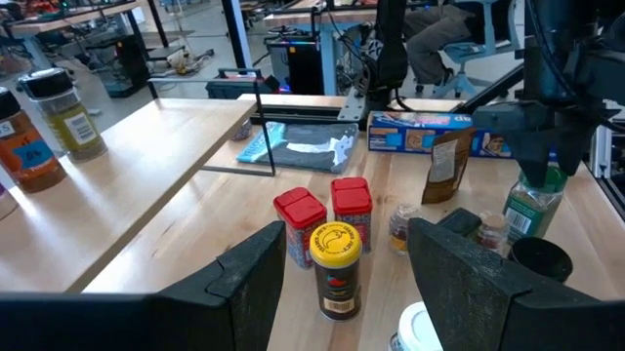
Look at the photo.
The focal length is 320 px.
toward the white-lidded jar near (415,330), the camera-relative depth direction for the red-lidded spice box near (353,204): closer
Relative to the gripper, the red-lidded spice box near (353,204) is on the right.
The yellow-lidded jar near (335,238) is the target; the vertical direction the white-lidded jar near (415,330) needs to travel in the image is up.
